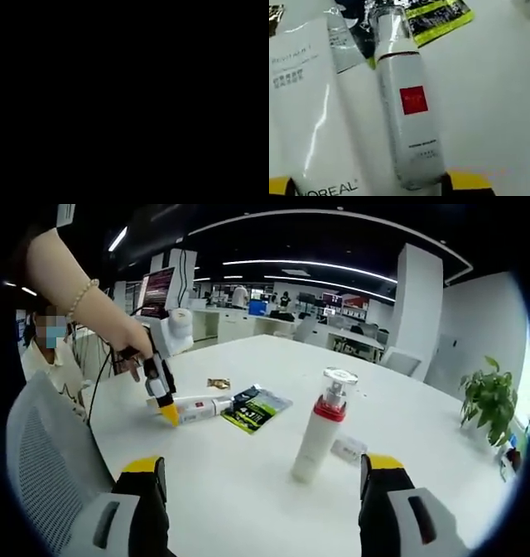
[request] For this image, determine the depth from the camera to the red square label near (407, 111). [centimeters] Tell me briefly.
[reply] I'd estimate 11.1 cm.
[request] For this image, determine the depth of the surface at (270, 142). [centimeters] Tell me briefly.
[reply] I'd estimate 11.6 cm.
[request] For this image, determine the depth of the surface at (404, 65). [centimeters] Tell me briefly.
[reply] I'd estimate 11.7 cm.
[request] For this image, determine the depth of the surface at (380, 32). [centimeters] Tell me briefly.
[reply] I'd estimate 12.5 cm.
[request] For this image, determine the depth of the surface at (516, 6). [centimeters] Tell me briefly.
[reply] I'd estimate 20.0 cm.
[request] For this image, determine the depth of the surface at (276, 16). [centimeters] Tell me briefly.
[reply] I'd estimate 13.7 cm.
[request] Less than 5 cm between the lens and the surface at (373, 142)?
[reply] No
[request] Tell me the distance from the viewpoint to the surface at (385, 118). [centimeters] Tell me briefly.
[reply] Estimated at 13.7 cm.
